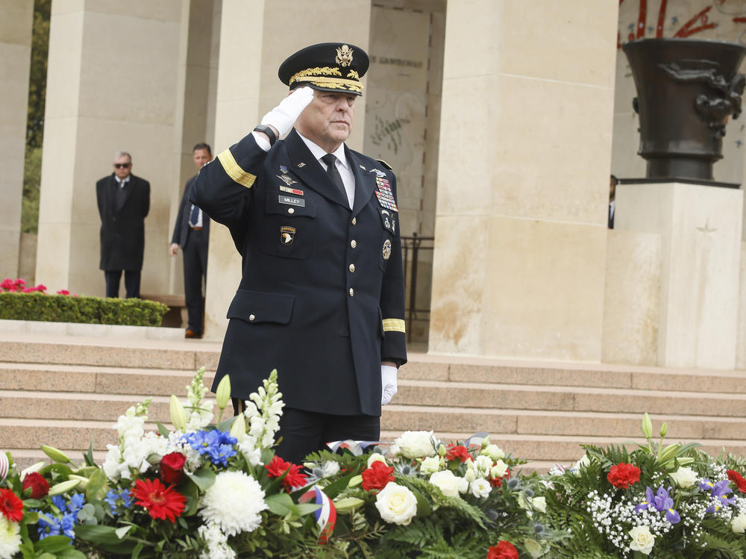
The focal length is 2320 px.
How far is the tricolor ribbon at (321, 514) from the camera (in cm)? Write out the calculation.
Opposite edges: (306, 491), (330, 536)
Actual size ≈ 11.9 cm
Apparent size = √((330 - 306)² + (536 - 491)²) = 51 px
Depth = focal length · actual size / apparent size = 2320 · 11.9 / 51 = 541.3 cm
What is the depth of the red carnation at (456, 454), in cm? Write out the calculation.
Opposite edges: (446, 451), (471, 455)
Actual size ≈ 6.8 cm
Apparent size = √((471 - 446)² + (455 - 451)²) = 25 px
Depth = focal length · actual size / apparent size = 2320 · 6.8 / 25 = 631.0 cm
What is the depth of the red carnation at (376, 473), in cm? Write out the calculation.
Opposite edges: (361, 476), (394, 476)
Actual size ≈ 8.2 cm
Apparent size = 394 - 361 = 33 px
Depth = focal length · actual size / apparent size = 2320 · 8.2 / 33 = 576.5 cm
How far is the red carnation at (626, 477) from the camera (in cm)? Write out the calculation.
Opposite edges: (606, 475), (640, 475)
Actual size ≈ 10.0 cm
Apparent size = 640 - 606 = 34 px
Depth = focal length · actual size / apparent size = 2320 · 10.0 / 34 = 682.4 cm
